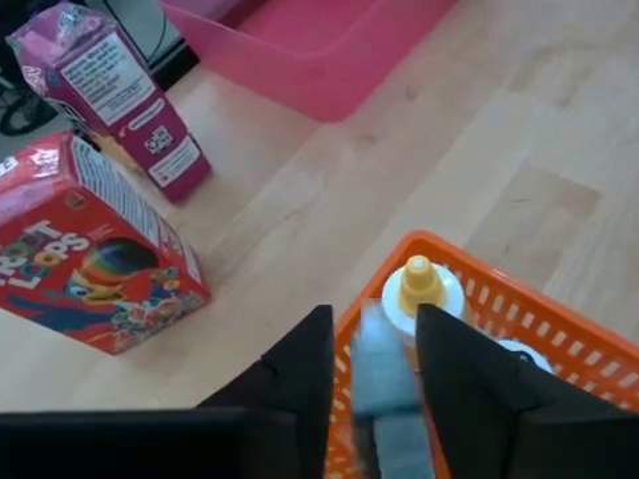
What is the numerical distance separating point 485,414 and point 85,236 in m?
0.19

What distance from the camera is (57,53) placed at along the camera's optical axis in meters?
0.23

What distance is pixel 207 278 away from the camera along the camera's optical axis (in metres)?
0.28

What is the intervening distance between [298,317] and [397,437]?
0.515ft

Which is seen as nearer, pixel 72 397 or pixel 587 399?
pixel 587 399

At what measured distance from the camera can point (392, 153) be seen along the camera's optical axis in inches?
11.70

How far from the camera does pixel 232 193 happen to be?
314 millimetres

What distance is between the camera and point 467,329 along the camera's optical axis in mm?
87

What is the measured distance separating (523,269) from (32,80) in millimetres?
296

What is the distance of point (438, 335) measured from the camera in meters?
0.09

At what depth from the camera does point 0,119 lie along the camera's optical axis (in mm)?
1992

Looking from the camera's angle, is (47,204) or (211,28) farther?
(211,28)

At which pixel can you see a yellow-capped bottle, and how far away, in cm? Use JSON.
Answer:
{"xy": [417, 290], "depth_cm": 12.5}

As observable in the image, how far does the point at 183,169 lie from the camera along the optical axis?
0.993ft

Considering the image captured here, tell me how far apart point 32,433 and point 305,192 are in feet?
0.88

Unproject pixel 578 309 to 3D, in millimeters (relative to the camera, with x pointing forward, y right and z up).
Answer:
(217, 134, -36)

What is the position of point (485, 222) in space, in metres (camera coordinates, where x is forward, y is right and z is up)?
(0.254, 0.099, 0.010)

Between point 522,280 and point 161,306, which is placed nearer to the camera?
point 522,280
